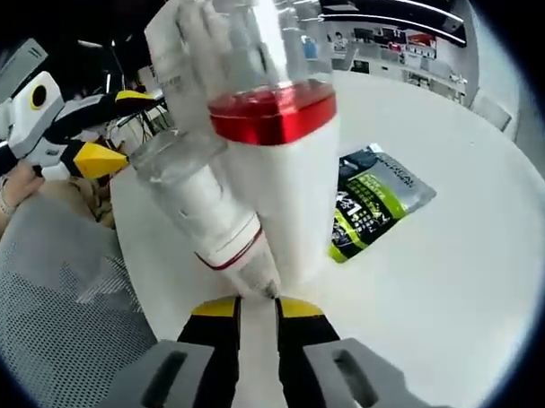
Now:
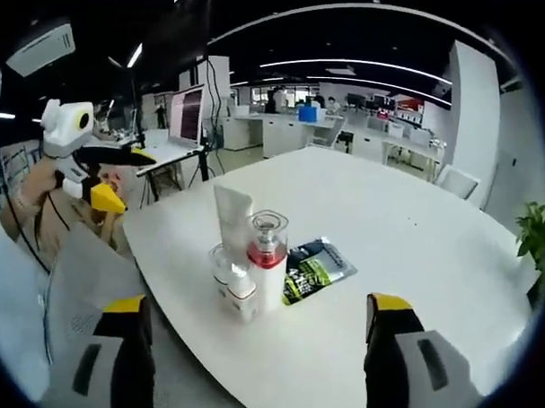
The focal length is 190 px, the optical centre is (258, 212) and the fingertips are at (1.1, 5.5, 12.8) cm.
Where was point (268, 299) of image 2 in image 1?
[302, 242]
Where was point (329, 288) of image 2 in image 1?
[403, 223]
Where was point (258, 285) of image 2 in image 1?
[262, 213]
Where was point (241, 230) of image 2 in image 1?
[198, 84]
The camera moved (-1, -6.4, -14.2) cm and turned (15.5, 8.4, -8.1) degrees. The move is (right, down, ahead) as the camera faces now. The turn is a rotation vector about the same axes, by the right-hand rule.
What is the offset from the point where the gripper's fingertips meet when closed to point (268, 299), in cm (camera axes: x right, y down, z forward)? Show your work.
Same point in image 1: (302, 242)
Lens distortion: too large to triangulate
Estimated depth ≈ 22.7 cm
Right of the camera ≈ 1.3 cm
Down from the camera ≈ 11.2 cm
From the fingertips = (right, down, depth) − fingertips = (1.3, 11.2, 22.7) − (1.1, 5.5, 12.8) = (0.2, 5.7, 9.9) cm
Between the fingers? no
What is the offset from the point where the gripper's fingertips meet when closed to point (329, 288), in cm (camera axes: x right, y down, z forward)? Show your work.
Same point in image 1: (403, 223)
Lens distortion: too large to triangulate
Estimated depth ≈ 29.1 cm
Right of the camera ≈ 12.1 cm
Down from the camera ≈ 13.0 cm
From the fingertips = (right, down, depth) − fingertips = (12.1, 13.0, 29.1) − (1.1, 5.5, 12.8) = (11.0, 7.5, 16.3) cm
Between the fingers? no
